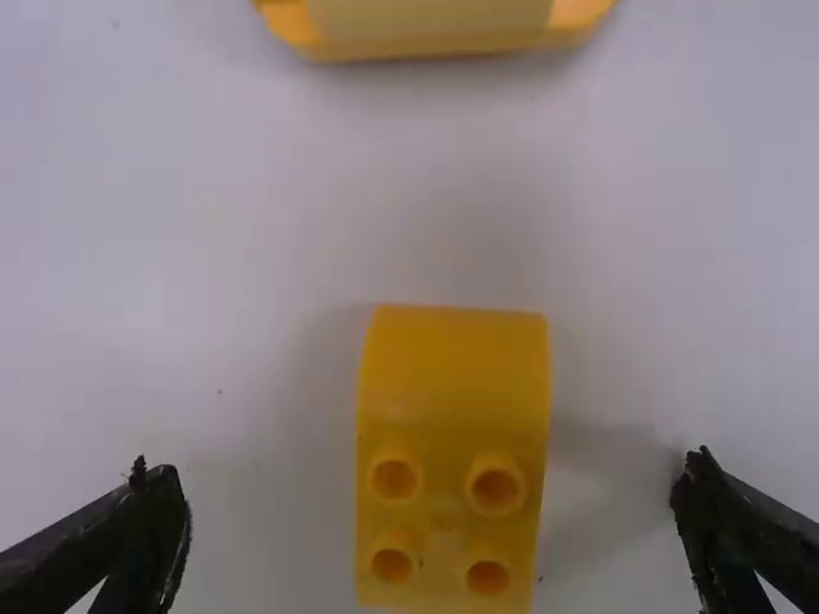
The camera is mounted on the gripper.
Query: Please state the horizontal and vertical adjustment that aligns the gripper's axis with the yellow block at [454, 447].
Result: 0.5 cm right; 1.9 cm up.
